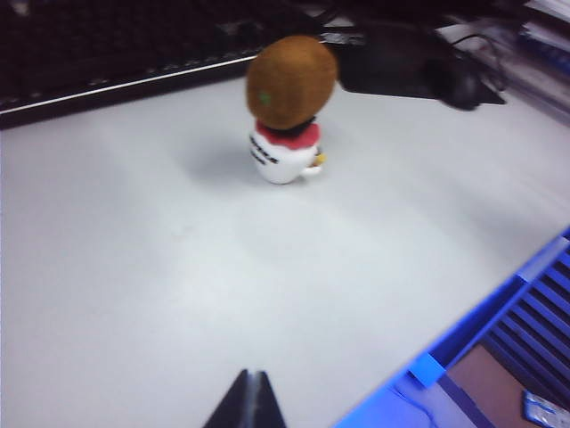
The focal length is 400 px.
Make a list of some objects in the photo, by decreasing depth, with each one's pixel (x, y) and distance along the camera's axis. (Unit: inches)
- black keyboard: [62, 57]; 13.3 in
- small figurine toy: [293, 78]; 9.9 in

